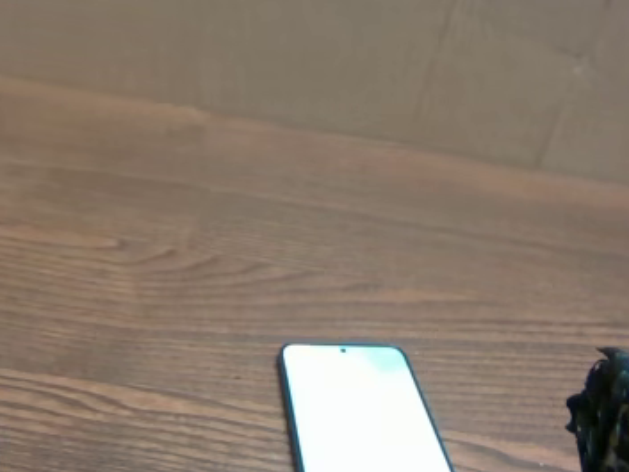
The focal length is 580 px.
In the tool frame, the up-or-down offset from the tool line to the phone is 16.0 cm down.
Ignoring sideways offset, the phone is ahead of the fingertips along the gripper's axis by 12.0 cm.
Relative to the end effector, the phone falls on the right.
